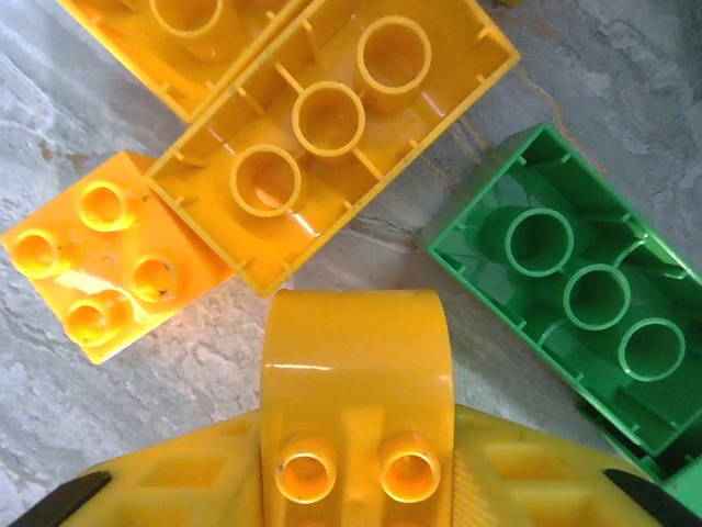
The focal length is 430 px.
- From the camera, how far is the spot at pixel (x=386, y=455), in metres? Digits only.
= 0.065
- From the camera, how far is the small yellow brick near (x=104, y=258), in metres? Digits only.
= 0.083
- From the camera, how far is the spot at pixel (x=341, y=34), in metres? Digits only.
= 0.083
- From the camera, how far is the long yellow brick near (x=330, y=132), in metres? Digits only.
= 0.085
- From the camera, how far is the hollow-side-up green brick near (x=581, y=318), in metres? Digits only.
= 0.084
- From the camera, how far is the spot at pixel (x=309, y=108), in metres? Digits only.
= 0.079
